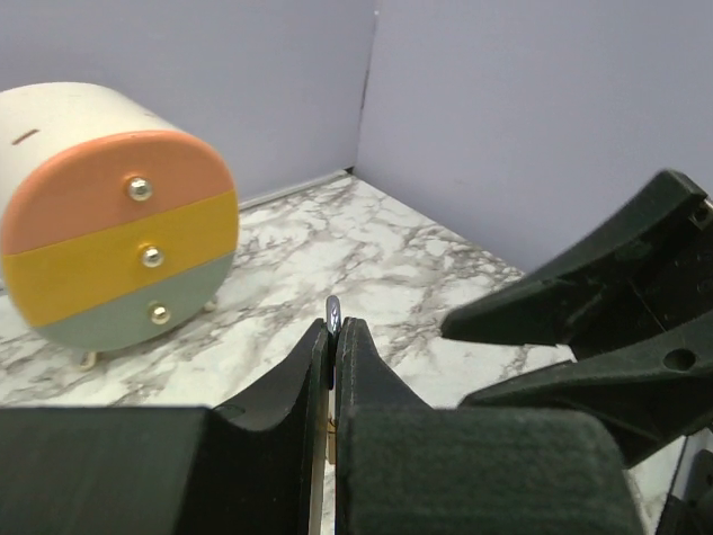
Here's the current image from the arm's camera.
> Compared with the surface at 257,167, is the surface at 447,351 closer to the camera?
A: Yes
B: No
A
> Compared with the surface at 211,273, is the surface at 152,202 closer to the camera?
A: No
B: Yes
B
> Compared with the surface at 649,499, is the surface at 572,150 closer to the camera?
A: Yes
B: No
B
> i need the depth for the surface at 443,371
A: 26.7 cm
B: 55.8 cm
B
